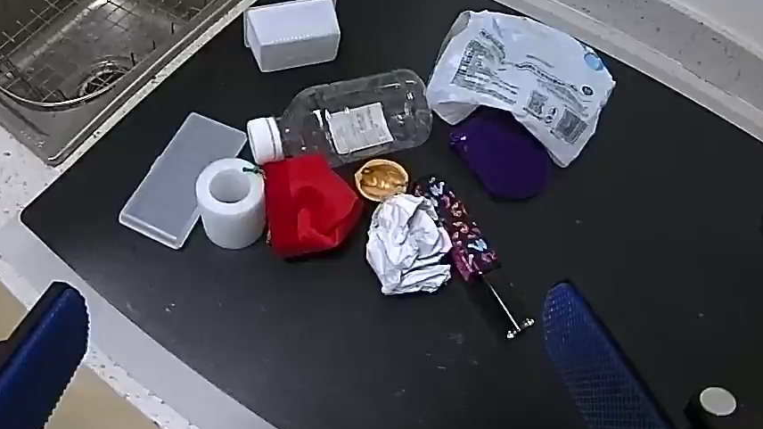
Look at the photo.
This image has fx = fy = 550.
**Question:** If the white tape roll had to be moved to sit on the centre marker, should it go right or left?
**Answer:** right

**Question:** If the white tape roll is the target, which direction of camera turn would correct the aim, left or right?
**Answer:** left

